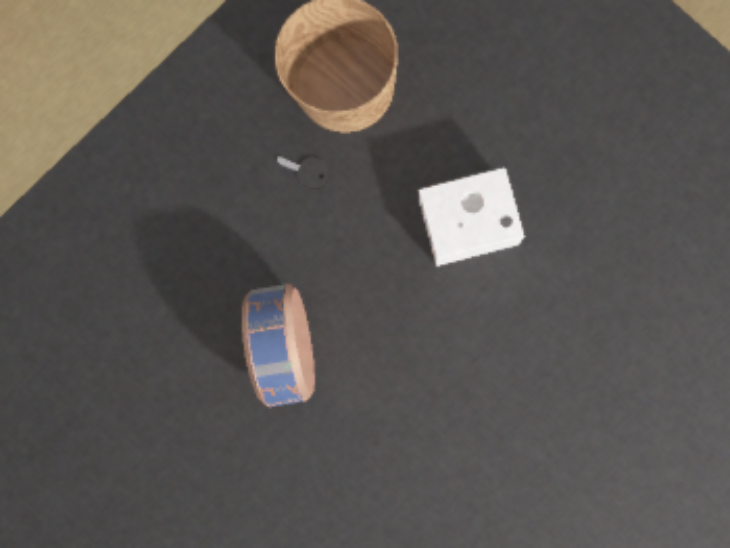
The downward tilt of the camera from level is 82 degrees.
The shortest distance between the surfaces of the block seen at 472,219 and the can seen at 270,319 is 10.5 centimetres.
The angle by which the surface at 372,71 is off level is 0 degrees.
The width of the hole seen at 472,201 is 1.7 centimetres.
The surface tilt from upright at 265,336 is 84 degrees.
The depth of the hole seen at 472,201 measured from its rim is 1.0 centimetres.
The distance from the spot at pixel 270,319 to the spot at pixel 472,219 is 16.4 centimetres.
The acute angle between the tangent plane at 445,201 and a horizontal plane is 0 degrees.
